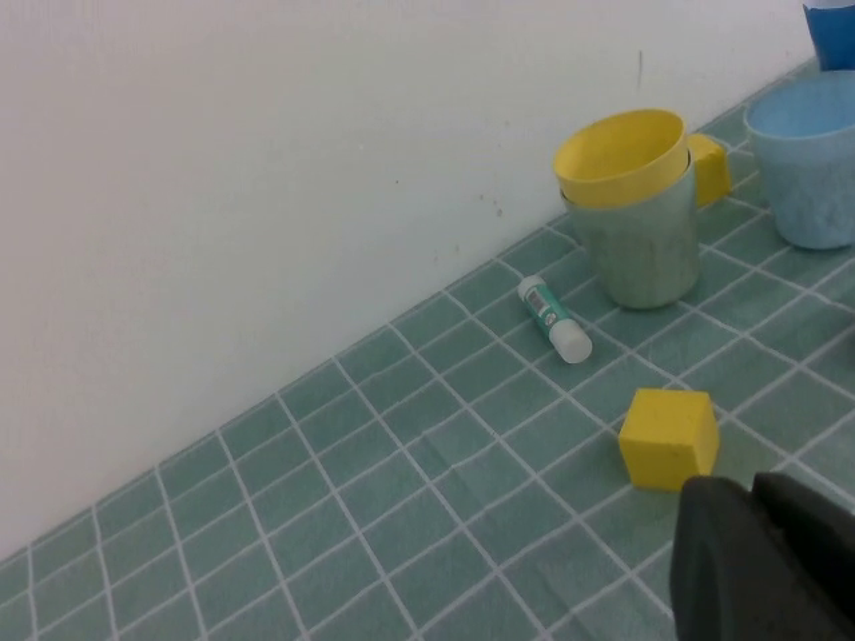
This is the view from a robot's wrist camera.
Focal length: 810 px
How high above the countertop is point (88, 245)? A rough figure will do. 7 inches.
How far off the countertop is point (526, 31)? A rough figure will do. 6 inches.
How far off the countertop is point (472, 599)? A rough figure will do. 0 inches.
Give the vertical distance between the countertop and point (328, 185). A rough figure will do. 5 inches.
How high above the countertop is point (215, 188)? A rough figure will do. 6 inches.
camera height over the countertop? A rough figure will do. 13 inches.
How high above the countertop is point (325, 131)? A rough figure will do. 6 inches.
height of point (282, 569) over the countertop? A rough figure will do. 0 inches.
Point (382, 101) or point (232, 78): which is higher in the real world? Point (232, 78).
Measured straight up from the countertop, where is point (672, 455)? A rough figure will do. 1 inch.
